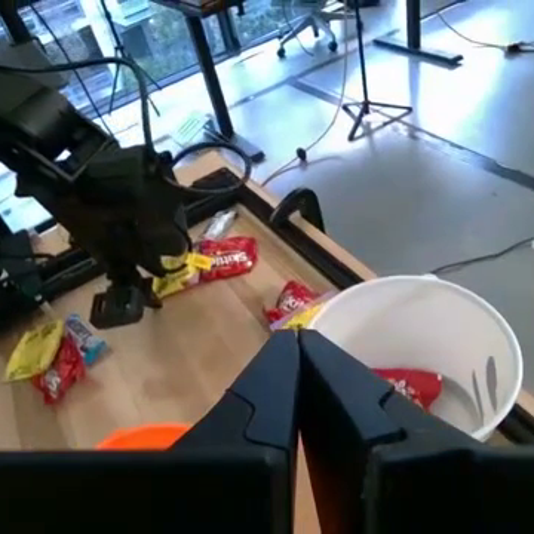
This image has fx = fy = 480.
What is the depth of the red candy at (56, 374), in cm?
50.6
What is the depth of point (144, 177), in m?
0.411
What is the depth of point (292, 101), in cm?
301.5
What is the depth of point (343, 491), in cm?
7.0
